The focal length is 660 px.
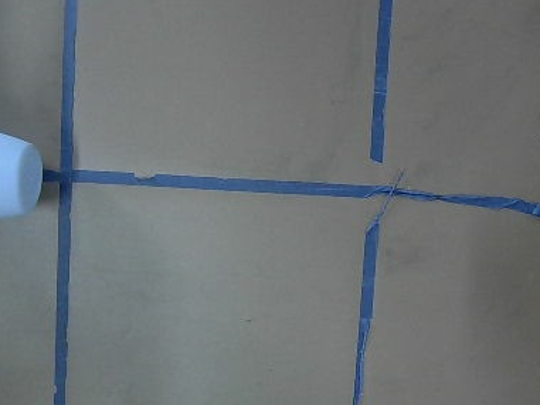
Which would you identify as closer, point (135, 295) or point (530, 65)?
point (530, 65)

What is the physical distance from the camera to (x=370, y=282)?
1.693ft

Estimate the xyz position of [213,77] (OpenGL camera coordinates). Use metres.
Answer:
(-0.044, 0.097, -0.515)

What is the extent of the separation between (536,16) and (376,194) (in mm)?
181

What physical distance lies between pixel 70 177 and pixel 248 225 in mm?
147

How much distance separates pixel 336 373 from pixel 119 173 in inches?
9.25

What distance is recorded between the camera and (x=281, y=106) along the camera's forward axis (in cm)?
51.2

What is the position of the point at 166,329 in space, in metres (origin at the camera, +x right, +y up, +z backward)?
(-0.083, -0.102, -0.534)

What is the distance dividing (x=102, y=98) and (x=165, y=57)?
59mm

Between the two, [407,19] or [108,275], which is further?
[108,275]

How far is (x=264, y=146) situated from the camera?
51.6cm

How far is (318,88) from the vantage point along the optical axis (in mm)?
509

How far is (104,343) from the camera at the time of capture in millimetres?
539

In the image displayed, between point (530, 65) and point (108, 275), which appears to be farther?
point (108, 275)

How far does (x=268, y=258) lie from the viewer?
0.52 m

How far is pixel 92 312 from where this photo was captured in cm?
53.8

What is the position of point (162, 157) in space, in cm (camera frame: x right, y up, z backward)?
(-8.4, 3.5, -52.4)

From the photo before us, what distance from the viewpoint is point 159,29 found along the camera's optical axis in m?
0.52

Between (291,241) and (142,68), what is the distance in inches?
6.99

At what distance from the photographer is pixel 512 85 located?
495 millimetres

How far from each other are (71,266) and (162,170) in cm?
10.8
